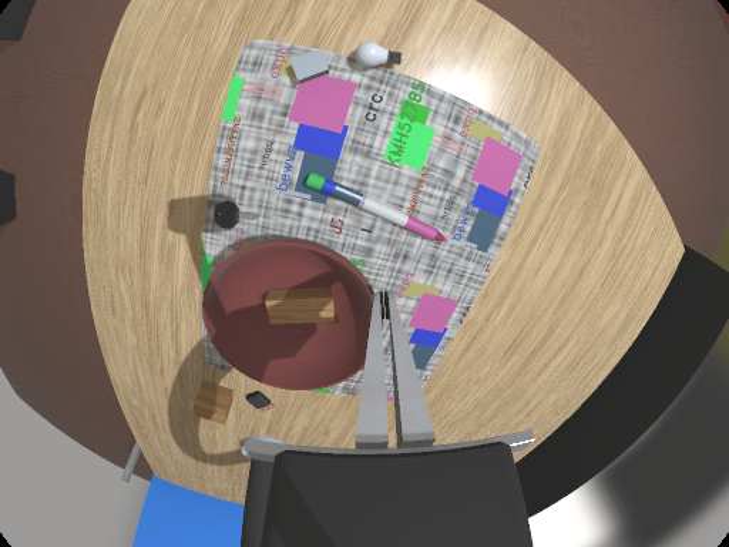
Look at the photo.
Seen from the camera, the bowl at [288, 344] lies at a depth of 28.6 centimeters.
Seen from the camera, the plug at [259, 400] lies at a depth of 33.9 centimeters.
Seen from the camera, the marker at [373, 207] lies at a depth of 23.4 centimeters.
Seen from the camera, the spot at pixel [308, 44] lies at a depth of 17.5 centimeters.
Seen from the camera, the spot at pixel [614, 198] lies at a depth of 25.9 centimeters.
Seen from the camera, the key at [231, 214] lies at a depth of 23.2 centimeters.
